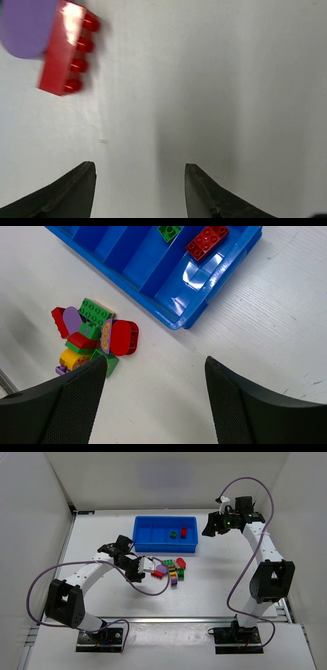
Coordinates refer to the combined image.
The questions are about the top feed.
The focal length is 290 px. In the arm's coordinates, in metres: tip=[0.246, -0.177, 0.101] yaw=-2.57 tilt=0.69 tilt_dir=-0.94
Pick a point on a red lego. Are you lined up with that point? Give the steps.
Red lego: at (66, 48)
Where the gripper would land if lowered vertically: (148, 136)
Offset right in the picture ≈ -0.056 m
Offset up in the picture ≈ 0.067 m
Picture right, in the arm's axes = (cos(yaw), sin(yaw)) = (cos(-2.57), sin(-2.57)) = (-0.841, -0.541)
Picture up, in the arm's axes = (-sin(yaw), cos(yaw)) = (0.541, -0.841)
Move = offset right · picture right + offset up · picture up = -0.056 · (-0.841, -0.541) + 0.067 · (0.541, -0.841) = (0.083, -0.026) m
New position = tip + move = (0.246, -0.177) + (0.083, -0.026) = (0.329, -0.203) m
Length of the move = √(0.083² + (-0.026)²) = 0.087 m
Lined up (within 0.02 m)? 0.087 ≥ 0.02, so no
